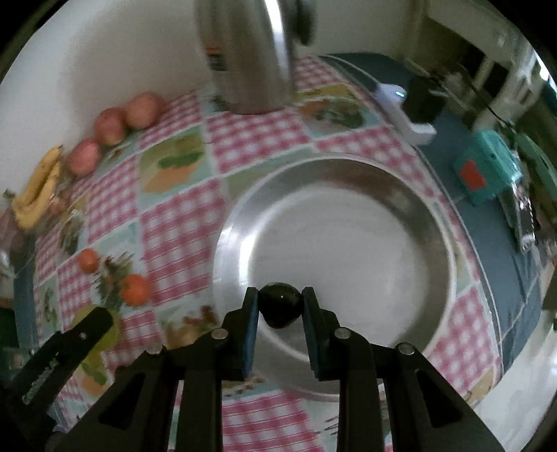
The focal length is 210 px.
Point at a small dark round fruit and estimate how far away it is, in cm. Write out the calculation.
Location: (280, 311)
Endpoints: (268, 283), (292, 322)
Size in the image = √((292 - 268)² + (322 - 283)²) = 46 px
Physical size ≈ 2.7 cm
Distance from the camera = focal length · physical size / size in the image = 210 · 2.7 / 46 = 12.3 cm
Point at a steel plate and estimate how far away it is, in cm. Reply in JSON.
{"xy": [348, 243], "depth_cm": 20.7}
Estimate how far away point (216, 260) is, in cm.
18.1
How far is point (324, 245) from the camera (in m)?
0.21
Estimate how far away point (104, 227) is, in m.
0.24
